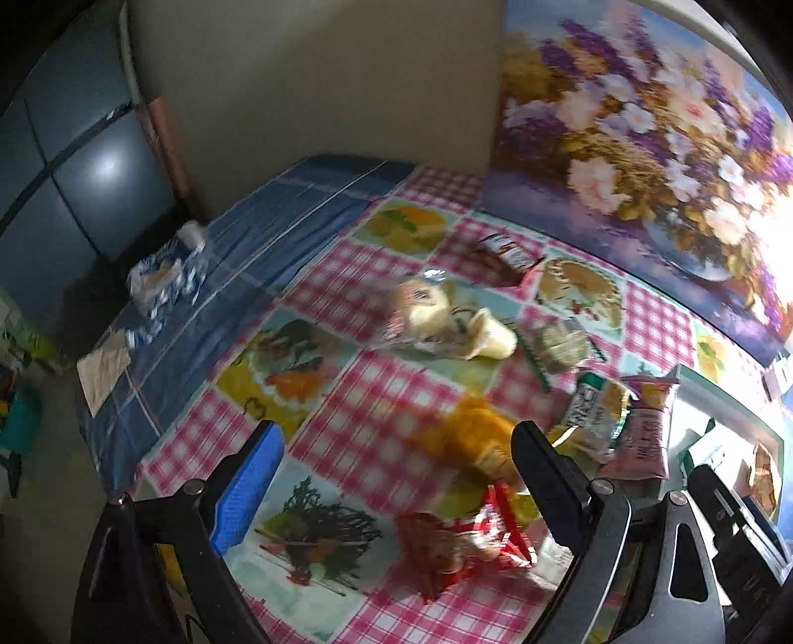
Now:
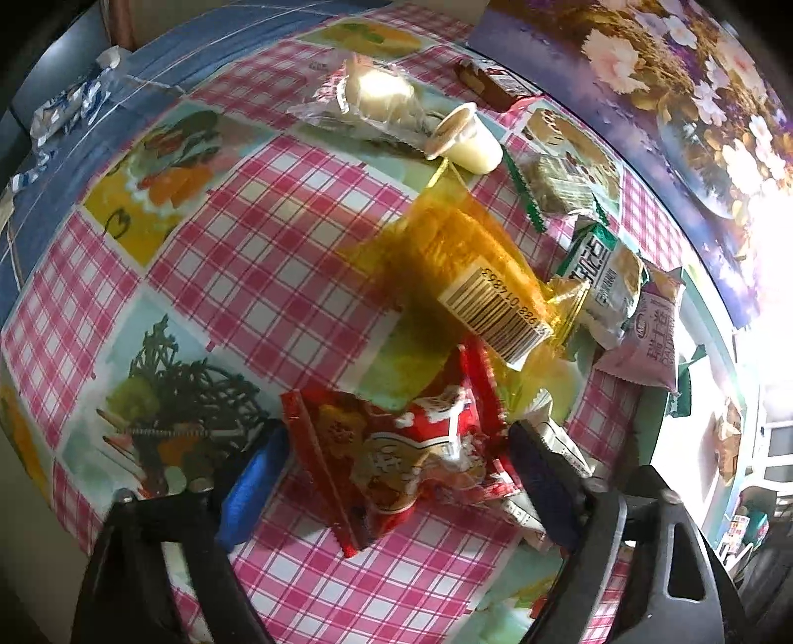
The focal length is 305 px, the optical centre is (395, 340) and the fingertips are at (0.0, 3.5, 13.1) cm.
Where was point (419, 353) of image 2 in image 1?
[470, 489]
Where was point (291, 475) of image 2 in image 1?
[395, 565]
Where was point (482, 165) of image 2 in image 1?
[503, 353]
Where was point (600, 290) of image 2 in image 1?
[590, 426]
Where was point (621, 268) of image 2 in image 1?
[608, 403]
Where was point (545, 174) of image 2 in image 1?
[548, 345]
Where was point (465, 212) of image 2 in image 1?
[486, 406]
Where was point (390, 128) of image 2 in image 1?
[438, 346]
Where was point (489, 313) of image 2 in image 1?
[503, 468]
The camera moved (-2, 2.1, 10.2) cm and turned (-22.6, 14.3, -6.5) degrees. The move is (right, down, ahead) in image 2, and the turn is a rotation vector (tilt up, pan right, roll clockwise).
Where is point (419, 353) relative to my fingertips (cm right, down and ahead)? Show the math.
Match in image 1: (470, 489)
Lens distortion: too large to triangulate
Depth by eye ≈ 14.1 cm
Right of the camera = (x − centre x) × depth ÷ focal length = (419 − 395) × 14.1 ÷ 305 = 1.1 cm
Down from the camera = (y − centre y) × depth ÷ focal length = (353 − 340) × 14.1 ÷ 305 = 0.6 cm
Offset = (right, down, depth) − fingertips = (1.1, 0.6, 14.1) − (0.0, 3.5, 13.1) = (1.1, -2.9, 1.0) cm
Would the fingertips close on that exact spot? no
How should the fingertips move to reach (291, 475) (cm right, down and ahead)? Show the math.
Match in image 1: (395, 565)
Lens distortion: too large to triangulate
Depth by eye ≈ 11.9 cm
Right of the camera ≈ -4.6 cm
Down from the camera ≈ 5.9 cm
Offset = (right, down, depth) − fingertips = (-4.6, 5.9, 11.9) − (0.0, 3.5, 13.1) = (-4.6, 2.4, -1.2) cm
Would the fingertips close on that exact spot? no
